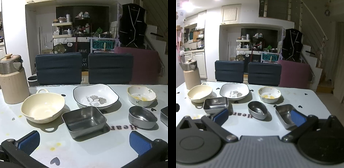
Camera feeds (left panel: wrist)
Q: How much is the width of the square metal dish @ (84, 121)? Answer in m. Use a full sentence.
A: Edge to edge, the square metal dish @ (84, 121) spans 0.143 meters.
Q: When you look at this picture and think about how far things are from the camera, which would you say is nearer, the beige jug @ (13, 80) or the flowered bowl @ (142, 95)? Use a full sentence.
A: Looking at the beige jug @ (13, 80) and the flowered bowl @ (142, 95), what sits nearer the lens is the beige jug.
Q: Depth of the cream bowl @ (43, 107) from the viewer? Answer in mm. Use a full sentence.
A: In camera coordinates, the cream bowl @ (43, 107) has a depth of 597 millimeters.
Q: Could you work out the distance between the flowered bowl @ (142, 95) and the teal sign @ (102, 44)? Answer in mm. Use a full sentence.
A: The straight-line distance between the flowered bowl @ (142, 95) and the teal sign @ (102, 44) is 1656 millimeters.
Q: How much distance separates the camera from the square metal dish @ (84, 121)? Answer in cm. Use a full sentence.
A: In camera coordinates, the square metal dish @ (84, 121) has a depth of 52.4 centimeters.
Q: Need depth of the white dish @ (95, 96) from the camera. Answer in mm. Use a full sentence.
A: The distance from the camera to the white dish @ (95, 96) is 683 millimeters.
